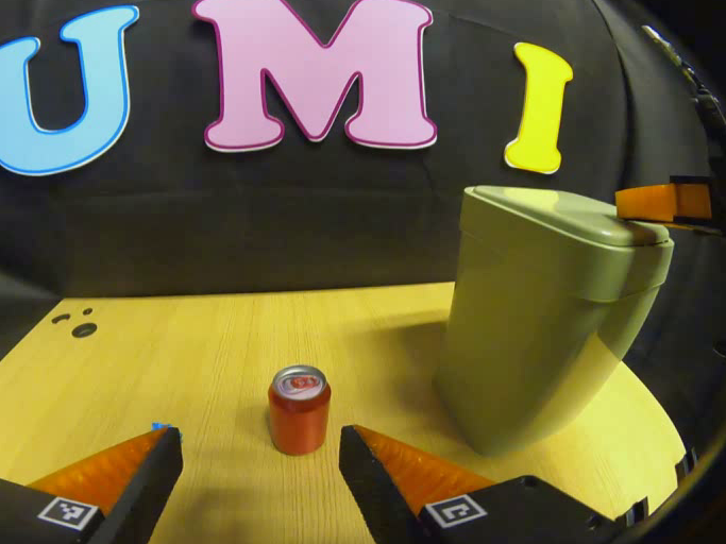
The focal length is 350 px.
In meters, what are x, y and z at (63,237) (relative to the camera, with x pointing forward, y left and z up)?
(0.432, 0.525, 0.080)

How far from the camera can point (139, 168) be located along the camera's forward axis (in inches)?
16.54

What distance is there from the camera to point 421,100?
0.477 m

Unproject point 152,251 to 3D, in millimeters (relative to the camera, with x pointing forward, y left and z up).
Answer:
(515, 366, 45)

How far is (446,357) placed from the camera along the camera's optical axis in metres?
0.439

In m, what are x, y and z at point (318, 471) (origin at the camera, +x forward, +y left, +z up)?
(0.314, 0.031, -0.246)

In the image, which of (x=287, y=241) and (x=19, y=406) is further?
(x=287, y=241)

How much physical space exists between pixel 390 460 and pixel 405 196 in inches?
20.38

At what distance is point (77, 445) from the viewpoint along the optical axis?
25.2 cm

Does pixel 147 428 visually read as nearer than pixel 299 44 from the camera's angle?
Yes

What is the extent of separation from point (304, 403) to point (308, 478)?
0.113 metres

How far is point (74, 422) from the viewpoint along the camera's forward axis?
282mm

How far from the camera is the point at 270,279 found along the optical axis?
2.025ft

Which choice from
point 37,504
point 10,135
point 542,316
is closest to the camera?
point 37,504

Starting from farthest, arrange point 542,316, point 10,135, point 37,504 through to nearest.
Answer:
point 10,135, point 542,316, point 37,504

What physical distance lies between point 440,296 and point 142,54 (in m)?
0.728

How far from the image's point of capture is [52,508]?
0.130 ft

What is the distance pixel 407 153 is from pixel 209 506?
1.988 feet

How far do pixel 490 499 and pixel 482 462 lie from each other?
331 millimetres

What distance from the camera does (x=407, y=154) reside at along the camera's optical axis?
0.530 m

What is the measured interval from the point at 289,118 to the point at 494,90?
35.6 cm

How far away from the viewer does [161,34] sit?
0.313 meters

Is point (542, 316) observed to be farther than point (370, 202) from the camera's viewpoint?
No
